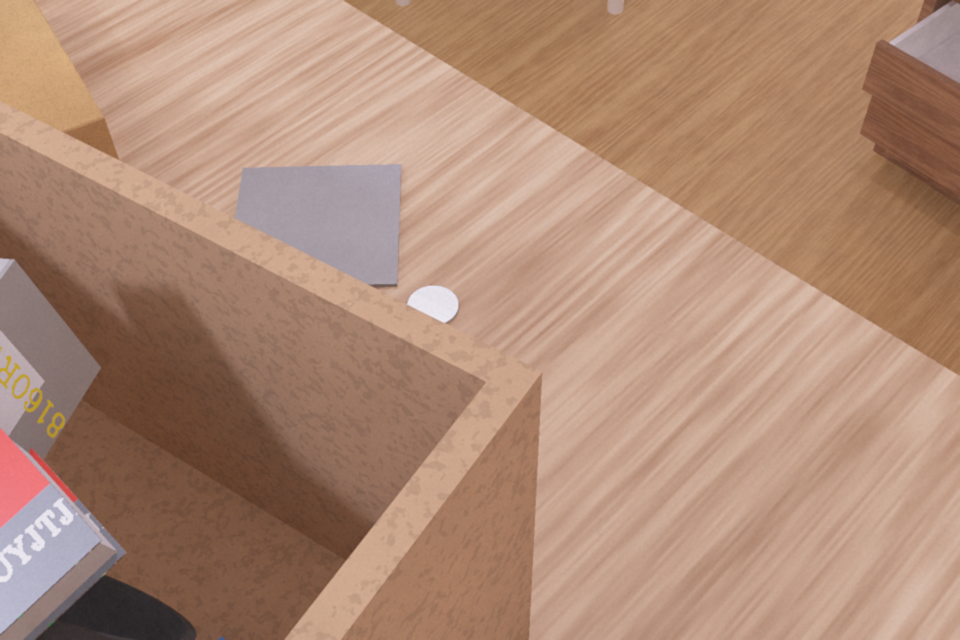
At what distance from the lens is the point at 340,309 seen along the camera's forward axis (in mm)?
310

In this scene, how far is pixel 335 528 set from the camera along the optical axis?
1.403 ft

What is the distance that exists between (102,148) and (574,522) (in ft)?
0.963

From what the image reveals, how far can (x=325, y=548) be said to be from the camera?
0.449m

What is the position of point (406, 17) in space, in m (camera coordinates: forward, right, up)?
(2.032, -0.130, 0.536)

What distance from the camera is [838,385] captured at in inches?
19.63

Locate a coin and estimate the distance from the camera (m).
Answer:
(435, 302), 0.529 m

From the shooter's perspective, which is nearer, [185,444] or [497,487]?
[497,487]

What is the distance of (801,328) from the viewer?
519 millimetres

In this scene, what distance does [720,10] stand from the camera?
2.033 meters

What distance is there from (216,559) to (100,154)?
0.573 feet

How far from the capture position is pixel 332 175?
1.909 ft

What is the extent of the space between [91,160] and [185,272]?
0.144ft

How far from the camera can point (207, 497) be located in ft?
1.522

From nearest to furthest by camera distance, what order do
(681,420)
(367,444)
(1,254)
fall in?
(367,444) < (1,254) < (681,420)

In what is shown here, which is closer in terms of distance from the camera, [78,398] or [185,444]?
[78,398]

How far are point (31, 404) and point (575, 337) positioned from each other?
0.853 ft

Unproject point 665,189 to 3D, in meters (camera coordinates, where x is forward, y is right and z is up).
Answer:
(1.752, 0.284, 0.200)
